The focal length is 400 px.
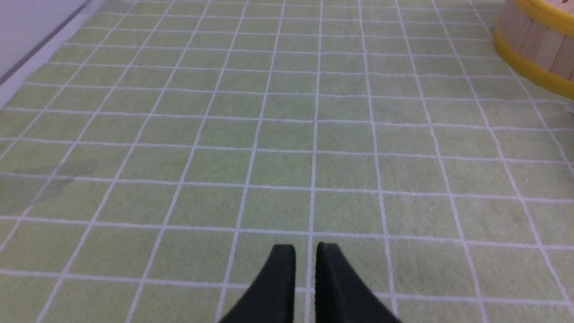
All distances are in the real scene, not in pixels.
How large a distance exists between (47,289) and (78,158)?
11.9 centimetres

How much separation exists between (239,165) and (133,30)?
0.919 feet

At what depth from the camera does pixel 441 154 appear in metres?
0.33

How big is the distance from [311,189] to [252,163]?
0.05 metres

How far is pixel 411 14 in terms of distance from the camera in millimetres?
523

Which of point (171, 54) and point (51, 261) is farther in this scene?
point (171, 54)

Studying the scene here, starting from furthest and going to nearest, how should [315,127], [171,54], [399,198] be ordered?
[171,54] > [315,127] > [399,198]

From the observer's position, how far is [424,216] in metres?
0.28

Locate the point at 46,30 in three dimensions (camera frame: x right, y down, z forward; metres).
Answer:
(-0.285, -0.159, 0.475)

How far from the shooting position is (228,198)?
0.30 metres

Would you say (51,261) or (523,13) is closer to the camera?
(51,261)

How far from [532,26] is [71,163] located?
0.42 m

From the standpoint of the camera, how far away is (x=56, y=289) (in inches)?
9.57

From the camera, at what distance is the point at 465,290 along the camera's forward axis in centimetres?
24.1

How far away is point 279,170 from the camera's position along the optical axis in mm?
317

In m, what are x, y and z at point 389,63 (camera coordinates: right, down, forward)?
(0.106, -0.111, 0.435)

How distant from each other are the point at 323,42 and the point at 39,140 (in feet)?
1.00

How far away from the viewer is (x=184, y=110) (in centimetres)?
37.7

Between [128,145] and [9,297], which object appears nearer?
[9,297]

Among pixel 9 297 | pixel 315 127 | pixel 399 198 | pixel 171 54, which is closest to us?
pixel 9 297

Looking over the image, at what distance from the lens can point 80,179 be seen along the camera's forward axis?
0.31 m

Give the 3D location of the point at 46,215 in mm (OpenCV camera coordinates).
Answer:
(-170, 34, 285)

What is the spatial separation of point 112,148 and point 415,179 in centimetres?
24.5
